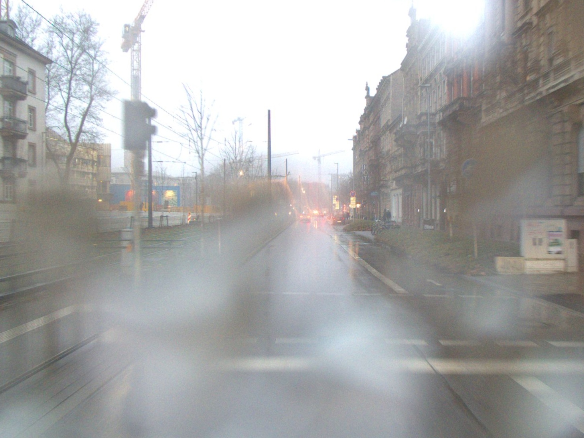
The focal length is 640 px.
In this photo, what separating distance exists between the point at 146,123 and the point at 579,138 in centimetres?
2026

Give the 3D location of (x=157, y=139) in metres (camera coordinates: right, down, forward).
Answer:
(-2.12, -1.20, 10.32)

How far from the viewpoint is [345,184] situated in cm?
6476

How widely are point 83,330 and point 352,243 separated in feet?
192

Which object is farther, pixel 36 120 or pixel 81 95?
pixel 81 95

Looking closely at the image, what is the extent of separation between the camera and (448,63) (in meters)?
18.1

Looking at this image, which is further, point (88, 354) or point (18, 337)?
point (88, 354)

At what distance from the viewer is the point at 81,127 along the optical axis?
67.9m

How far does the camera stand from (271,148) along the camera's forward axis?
54.5 meters

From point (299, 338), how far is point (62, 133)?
66317 millimetres

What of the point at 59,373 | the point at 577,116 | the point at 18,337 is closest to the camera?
the point at 18,337

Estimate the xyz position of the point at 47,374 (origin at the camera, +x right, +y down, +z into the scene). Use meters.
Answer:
(-2.26, 1.37, 6.11)

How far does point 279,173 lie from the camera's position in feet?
180

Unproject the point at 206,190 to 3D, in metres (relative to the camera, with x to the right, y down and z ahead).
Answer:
(-2.60, -0.83, 19.94)

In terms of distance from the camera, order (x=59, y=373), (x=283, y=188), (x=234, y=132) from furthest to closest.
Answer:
1. (x=283, y=188)
2. (x=234, y=132)
3. (x=59, y=373)

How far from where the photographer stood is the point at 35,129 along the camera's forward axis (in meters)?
59.8

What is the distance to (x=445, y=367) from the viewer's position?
21.7ft

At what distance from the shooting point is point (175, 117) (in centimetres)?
1935

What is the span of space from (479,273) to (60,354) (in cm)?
1313

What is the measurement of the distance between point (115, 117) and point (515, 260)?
11.9m

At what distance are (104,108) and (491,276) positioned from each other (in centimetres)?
5742

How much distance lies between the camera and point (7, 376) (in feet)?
16.8
